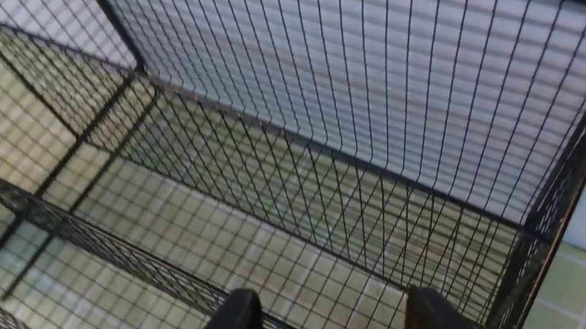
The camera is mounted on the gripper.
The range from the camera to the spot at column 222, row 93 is 51.2 cm.
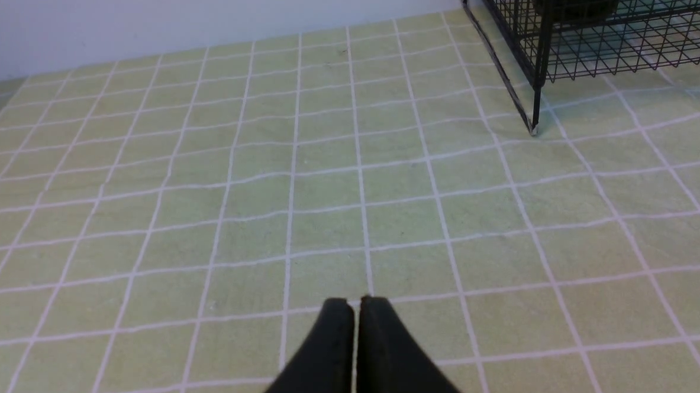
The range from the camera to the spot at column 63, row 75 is 54.8 cm.
